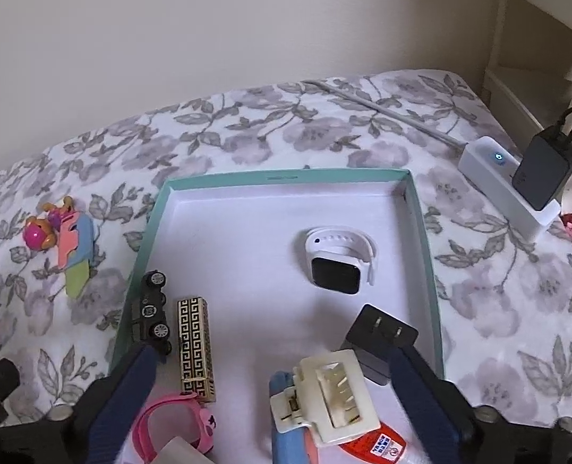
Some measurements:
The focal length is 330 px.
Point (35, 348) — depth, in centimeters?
approx. 24.6 cm
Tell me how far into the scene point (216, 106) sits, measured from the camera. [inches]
approx. 16.7 in
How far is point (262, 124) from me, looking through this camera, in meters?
approx. 0.384 m
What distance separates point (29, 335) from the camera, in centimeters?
approx. 25.6 cm
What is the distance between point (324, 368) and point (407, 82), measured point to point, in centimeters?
approx. 41.0 cm
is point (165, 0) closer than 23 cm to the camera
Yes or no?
no
